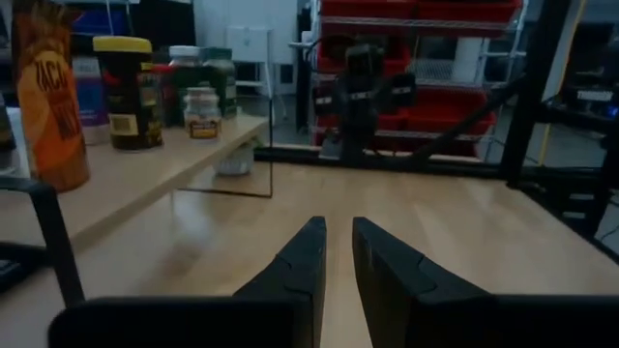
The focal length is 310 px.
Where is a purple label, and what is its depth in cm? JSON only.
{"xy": [93, 112], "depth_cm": 32.4}
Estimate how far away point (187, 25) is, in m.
4.670
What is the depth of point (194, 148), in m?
0.337
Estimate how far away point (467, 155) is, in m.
2.066
